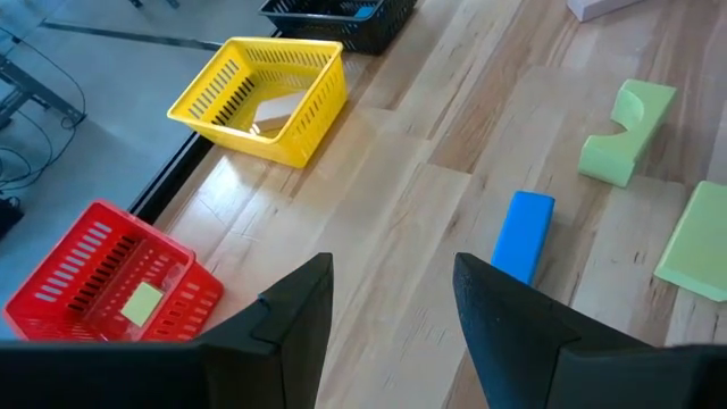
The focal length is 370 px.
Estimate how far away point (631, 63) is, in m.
0.277
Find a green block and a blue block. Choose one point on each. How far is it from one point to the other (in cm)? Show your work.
Green block: at (611, 152), depth ≈ 21.9 cm
Blue block: at (520, 240), depth ≈ 22.4 cm
Difference across the image ≈ 7.5 cm
Depth difference = 22.4 − 21.9 = 0.5 cm
Straight-line distance = √(difference across the image² + depth difference²) = √(7.5² + 0.5²) = 7.5 cm
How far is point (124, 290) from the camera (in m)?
0.333
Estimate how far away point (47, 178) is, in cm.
223.1
